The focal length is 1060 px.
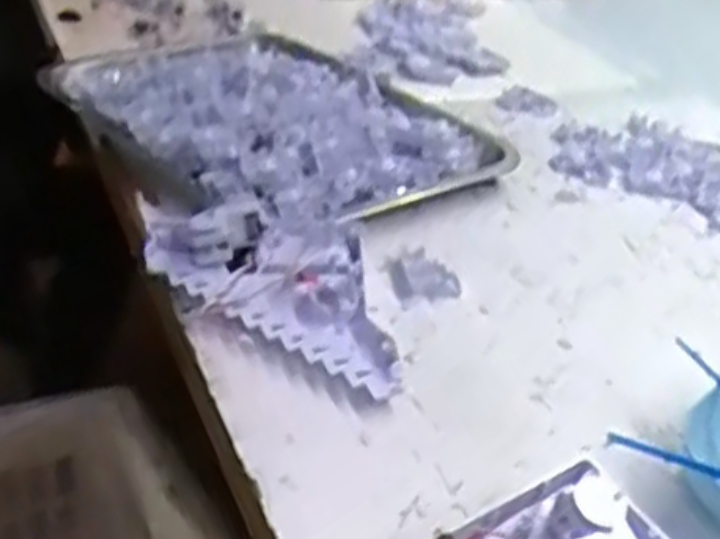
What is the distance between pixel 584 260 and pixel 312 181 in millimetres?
195

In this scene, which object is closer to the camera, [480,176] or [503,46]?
[480,176]

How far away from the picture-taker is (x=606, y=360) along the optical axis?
2.064ft

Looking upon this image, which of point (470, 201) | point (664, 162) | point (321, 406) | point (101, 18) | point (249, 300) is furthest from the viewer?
point (101, 18)

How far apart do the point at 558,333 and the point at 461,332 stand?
6.1 centimetres

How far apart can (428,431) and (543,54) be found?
0.658 metres

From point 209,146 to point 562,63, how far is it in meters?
0.460

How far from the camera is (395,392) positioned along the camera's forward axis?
0.565 m

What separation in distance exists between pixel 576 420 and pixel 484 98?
0.489 meters

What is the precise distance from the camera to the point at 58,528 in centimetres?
107.8

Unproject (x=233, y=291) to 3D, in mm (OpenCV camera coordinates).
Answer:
(-74, 13, 618)

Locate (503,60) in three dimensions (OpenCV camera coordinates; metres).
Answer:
(0.144, -0.210, 1.083)

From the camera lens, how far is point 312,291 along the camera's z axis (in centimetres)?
62.9

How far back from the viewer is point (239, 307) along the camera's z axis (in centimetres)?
60.7

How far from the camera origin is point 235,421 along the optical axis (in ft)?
1.781

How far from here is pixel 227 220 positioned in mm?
648

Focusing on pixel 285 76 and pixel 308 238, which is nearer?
pixel 308 238

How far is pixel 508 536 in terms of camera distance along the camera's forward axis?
45.5 cm

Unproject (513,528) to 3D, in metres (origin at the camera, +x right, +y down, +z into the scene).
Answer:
(0.065, 0.111, 0.458)

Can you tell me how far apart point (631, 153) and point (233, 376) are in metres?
0.453

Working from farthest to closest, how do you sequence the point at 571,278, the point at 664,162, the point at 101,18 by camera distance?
the point at 101,18, the point at 664,162, the point at 571,278

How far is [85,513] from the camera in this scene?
1065 mm

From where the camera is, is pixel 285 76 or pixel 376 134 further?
pixel 285 76
